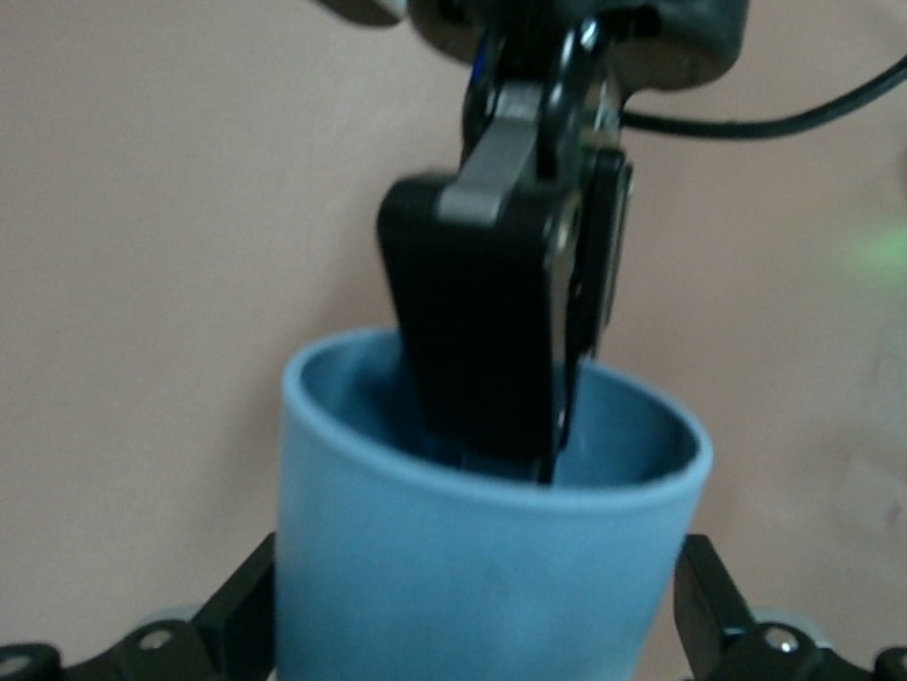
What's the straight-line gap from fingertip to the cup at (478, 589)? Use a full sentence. The gap from the gripper tips to the cup at (478, 589) is around 7 centimeters.
